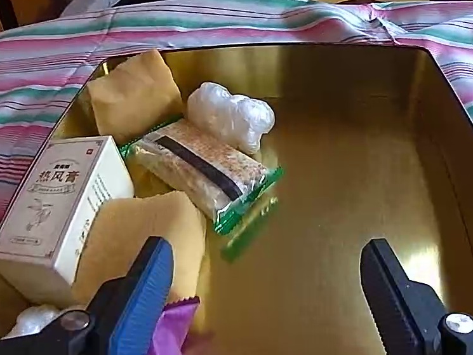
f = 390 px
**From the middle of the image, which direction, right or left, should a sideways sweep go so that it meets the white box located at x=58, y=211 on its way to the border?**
Left.

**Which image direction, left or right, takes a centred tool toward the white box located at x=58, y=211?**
Left.

